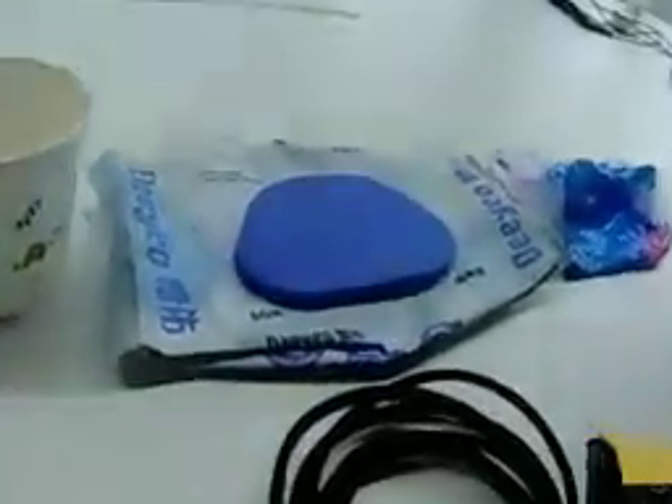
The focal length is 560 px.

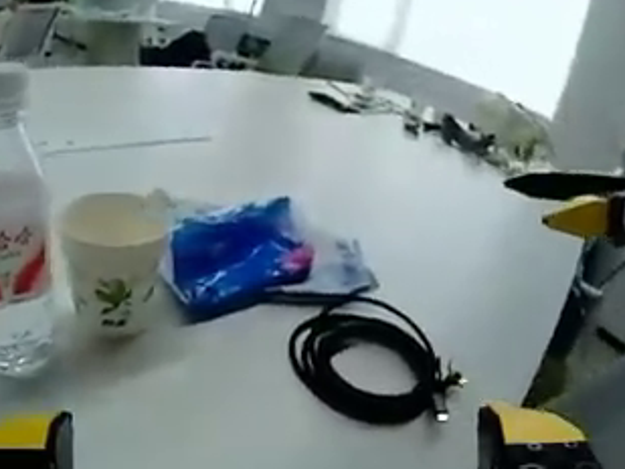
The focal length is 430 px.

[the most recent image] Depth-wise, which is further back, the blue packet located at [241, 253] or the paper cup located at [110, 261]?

The blue packet.

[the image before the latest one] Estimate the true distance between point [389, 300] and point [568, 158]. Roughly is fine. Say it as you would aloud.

Two hundred seventy-one millimetres.

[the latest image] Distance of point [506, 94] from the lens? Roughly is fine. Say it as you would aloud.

Two thousand two hundred thirty-eight millimetres.

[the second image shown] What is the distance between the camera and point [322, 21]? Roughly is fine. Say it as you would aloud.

Two thousand eight hundred thirteen millimetres.

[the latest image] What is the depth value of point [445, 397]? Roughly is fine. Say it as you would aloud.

Three hundred six millimetres.

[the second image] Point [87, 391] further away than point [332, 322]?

No.

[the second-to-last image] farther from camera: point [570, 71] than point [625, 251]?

Yes.

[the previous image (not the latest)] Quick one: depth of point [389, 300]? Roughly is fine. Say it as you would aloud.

Two hundred forty-nine millimetres.

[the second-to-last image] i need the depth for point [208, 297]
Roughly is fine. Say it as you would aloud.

Two hundred sixteen millimetres.

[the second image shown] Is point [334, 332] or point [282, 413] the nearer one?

Point [282, 413].

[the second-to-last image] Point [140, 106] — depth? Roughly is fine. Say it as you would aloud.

Three hundred eleven millimetres.

